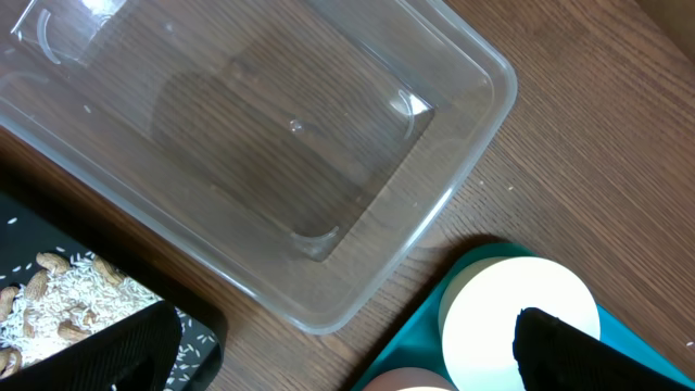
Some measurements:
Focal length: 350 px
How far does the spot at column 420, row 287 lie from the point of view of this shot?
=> I'd estimate 298 mm.
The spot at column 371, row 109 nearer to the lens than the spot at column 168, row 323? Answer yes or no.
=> no
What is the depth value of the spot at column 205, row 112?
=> The depth is 272 mm.
